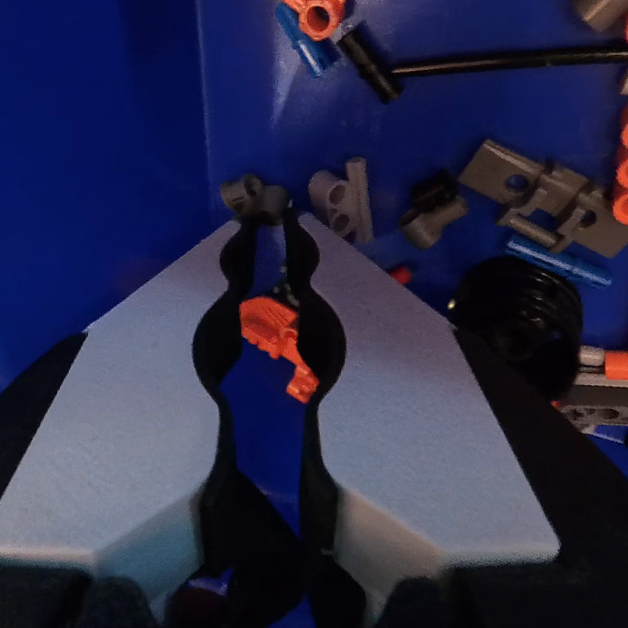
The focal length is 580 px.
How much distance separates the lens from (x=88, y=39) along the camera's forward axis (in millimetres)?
94

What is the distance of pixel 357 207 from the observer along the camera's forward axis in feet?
0.463

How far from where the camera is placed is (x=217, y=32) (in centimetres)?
12.3

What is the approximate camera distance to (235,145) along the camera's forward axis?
143 mm

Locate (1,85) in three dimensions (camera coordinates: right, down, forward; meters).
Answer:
(-0.047, -0.034, 0.081)

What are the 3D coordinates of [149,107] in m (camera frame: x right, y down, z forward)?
(-0.035, -0.043, 0.116)

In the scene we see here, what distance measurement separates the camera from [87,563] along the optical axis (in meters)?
0.062

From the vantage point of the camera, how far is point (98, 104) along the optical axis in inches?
4.01

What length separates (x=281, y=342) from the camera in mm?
166

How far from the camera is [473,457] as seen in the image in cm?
7.7

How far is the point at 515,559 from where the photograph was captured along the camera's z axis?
66mm
